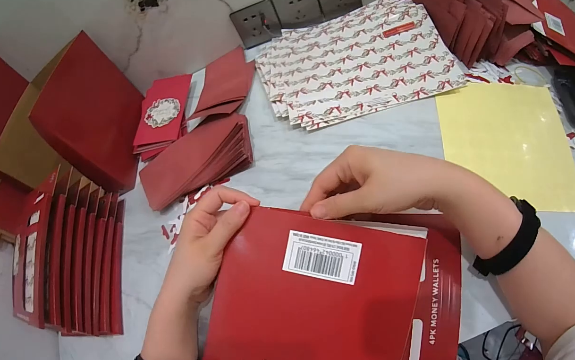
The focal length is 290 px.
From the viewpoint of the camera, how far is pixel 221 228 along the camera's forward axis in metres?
0.281

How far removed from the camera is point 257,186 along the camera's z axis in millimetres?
389

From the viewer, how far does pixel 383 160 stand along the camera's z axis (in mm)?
235

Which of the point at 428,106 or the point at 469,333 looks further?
the point at 428,106

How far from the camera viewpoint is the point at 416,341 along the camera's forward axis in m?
0.238

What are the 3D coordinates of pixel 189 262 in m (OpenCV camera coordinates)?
(-0.098, 0.080, 0.268)

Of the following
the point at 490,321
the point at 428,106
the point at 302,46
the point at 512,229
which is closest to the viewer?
the point at 512,229

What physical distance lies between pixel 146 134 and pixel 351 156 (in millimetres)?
382

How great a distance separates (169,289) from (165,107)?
357 mm

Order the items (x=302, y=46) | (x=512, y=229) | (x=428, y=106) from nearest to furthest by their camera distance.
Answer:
(x=512, y=229)
(x=428, y=106)
(x=302, y=46)

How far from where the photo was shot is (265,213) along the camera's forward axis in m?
0.290

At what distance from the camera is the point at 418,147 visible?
340mm

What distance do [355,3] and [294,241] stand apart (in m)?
0.497

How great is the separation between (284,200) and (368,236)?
137 millimetres

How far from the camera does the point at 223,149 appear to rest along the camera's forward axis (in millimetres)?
393

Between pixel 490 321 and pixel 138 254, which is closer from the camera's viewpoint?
pixel 490 321

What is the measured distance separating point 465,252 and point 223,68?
1.730ft

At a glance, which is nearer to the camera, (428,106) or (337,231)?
(337,231)

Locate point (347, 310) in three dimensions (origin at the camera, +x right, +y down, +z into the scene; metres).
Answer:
(0.055, 0.120, 0.246)

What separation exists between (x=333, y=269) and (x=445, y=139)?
8.90 inches

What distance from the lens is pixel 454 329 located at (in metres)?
0.230

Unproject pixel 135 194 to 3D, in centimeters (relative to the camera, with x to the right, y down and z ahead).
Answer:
(-26.7, 2.2, 46.3)

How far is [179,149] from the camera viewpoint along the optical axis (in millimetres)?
439
